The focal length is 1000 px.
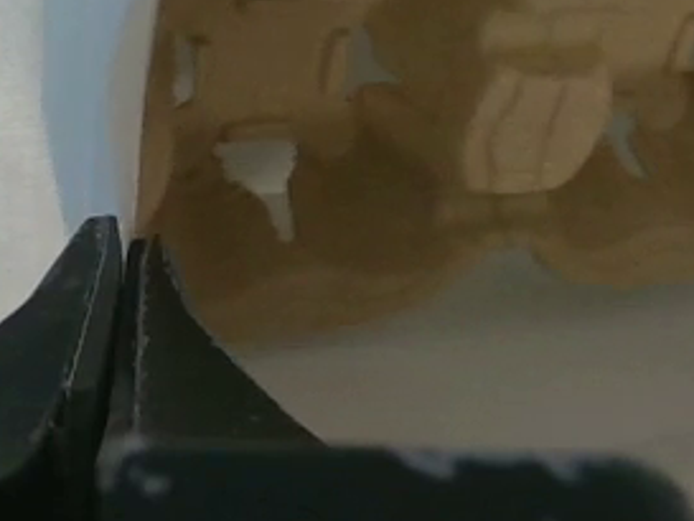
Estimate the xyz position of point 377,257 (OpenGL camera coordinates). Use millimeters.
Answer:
(6, 1, -239)

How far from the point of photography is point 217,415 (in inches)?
3.20

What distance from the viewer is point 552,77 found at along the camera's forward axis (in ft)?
0.734

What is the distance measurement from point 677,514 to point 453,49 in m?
0.199

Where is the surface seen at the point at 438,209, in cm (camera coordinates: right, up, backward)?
(2.1, 1.3, -24.9)

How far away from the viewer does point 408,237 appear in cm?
24.4

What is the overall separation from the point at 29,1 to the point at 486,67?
0.687 ft

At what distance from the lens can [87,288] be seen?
0.365ft

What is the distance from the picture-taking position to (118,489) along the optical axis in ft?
0.109

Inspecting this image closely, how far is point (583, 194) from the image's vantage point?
27.0cm

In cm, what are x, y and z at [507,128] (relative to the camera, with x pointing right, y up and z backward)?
(3.5, 3.0, -23.0)

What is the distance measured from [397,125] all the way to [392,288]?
4.0cm

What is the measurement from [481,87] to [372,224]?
0.043 metres

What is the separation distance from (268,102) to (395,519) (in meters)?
0.199

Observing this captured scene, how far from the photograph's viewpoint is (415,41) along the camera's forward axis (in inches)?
9.30

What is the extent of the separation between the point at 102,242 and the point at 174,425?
0.057 meters

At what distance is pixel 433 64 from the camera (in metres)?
0.234

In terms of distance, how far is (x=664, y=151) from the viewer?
28.0cm
